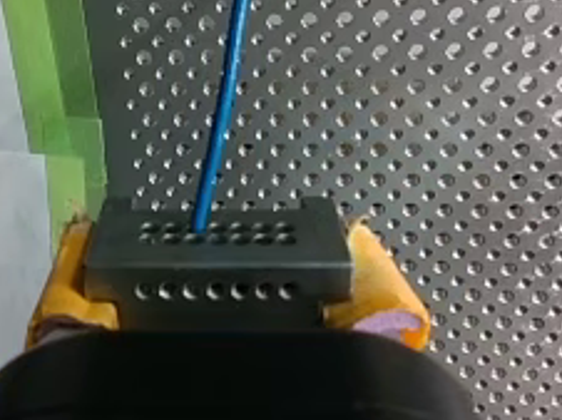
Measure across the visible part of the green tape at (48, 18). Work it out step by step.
Actual size ≈ 4.7 cm
Edge pixels: (9, 34), (83, 24)
Apparent size = √((83 − 9)² + (34 − 24)²) = 75 px
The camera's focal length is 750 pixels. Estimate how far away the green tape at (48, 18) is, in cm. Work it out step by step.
Depth = focal length × actual size / apparent size = 750 × 4.7 / 75 = 47.0 cm
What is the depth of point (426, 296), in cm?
48.7
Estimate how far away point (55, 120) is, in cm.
47.9
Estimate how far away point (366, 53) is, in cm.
43.0
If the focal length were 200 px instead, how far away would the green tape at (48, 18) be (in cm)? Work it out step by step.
Depth = focal length × actual size / apparent size = 200 × 4.7 / 75 = 12.5 cm
